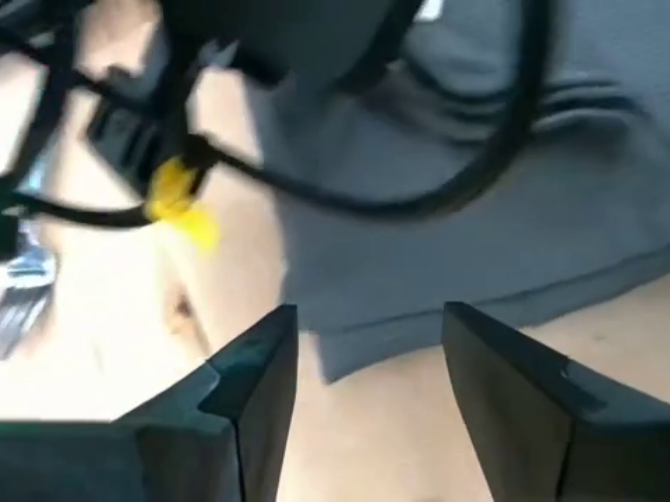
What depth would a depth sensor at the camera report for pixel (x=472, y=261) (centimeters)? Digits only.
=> 20
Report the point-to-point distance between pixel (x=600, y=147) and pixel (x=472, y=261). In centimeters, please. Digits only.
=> 8
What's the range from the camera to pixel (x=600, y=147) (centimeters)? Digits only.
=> 20
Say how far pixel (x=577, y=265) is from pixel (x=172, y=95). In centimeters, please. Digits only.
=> 17
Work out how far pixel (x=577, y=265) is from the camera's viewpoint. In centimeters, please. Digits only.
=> 19
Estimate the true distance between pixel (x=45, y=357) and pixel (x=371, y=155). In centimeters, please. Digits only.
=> 19
